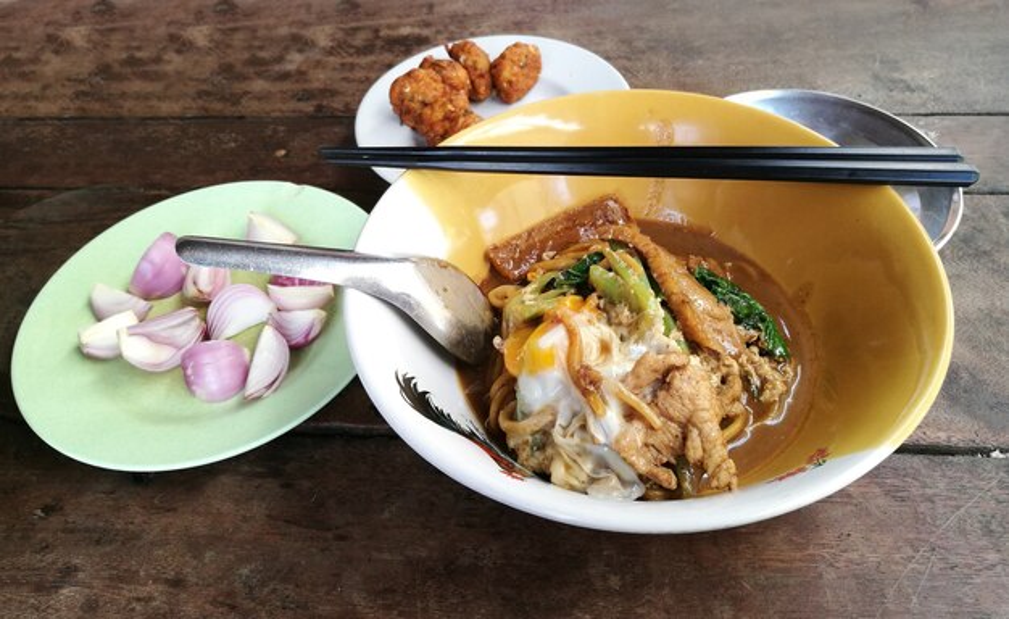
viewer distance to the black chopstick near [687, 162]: 34 centimeters
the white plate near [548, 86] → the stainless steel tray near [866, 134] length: 17 centimeters
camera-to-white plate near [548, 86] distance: 52 centimeters
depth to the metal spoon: 31 centimeters
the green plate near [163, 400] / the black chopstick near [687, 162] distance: 23 centimeters
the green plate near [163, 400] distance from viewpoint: 38 centimeters
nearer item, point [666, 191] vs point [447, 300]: point [447, 300]
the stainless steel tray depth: 47 centimeters
